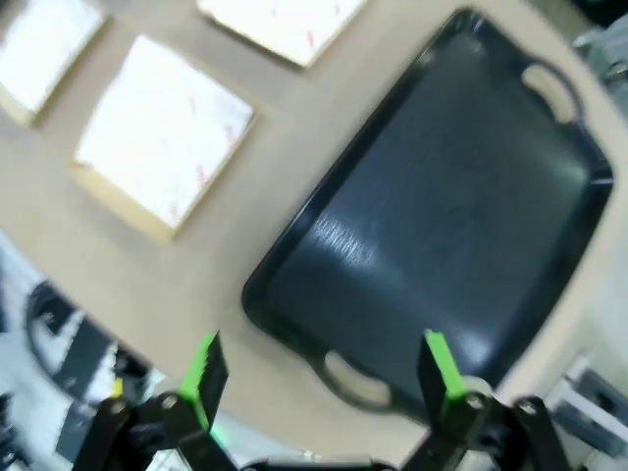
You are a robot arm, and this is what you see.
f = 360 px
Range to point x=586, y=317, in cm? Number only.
37.7

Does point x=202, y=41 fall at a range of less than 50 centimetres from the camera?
yep

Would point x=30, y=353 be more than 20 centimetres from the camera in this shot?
yep

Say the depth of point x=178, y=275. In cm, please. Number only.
31.7

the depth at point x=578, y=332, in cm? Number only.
37.8

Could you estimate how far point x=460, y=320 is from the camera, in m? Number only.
0.347

